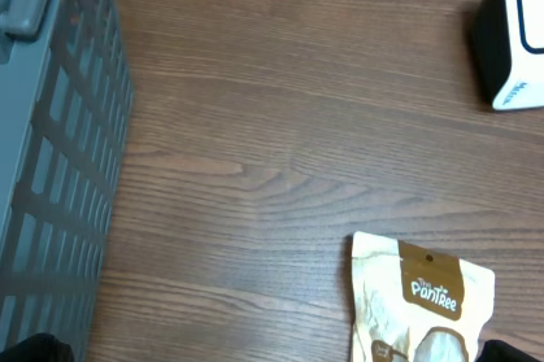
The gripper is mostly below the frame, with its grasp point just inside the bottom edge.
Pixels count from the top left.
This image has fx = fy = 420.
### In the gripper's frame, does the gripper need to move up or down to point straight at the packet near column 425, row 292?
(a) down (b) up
a

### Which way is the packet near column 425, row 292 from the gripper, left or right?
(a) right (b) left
a

